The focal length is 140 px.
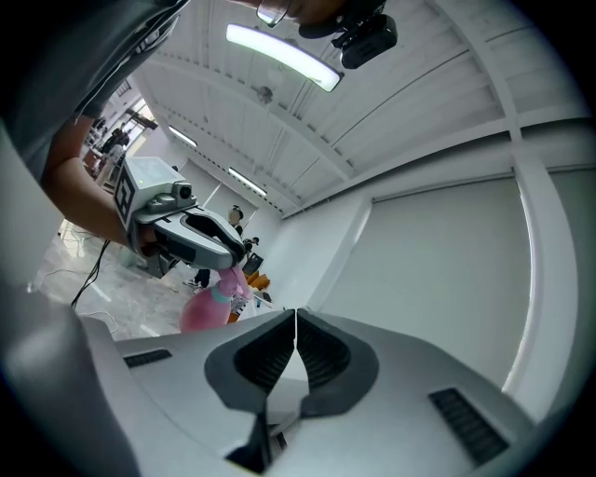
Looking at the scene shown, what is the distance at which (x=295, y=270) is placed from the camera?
1919 mm

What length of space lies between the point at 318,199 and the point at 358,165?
3.394 feet

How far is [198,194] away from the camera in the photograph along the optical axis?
399.5 centimetres

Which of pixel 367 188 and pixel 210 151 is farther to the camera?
pixel 210 151

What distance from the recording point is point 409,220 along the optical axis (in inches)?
39.82

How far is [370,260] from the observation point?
1177mm

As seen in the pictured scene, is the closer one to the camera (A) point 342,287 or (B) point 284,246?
(A) point 342,287

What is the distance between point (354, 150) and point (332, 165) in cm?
31.2

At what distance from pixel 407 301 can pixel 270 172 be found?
10.350 ft

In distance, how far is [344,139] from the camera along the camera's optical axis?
1.362m

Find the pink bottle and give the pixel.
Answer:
(207,305)

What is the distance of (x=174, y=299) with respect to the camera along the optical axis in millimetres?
1351

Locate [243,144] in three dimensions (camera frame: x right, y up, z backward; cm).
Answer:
(-109.3, 190.5, -241.8)

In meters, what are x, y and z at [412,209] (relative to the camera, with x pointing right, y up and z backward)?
(1.013, 0.269, -1.034)

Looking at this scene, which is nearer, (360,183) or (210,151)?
(360,183)

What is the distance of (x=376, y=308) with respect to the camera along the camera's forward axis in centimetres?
86.5

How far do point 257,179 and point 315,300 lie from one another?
9.673 feet

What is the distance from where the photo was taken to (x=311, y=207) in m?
3.123
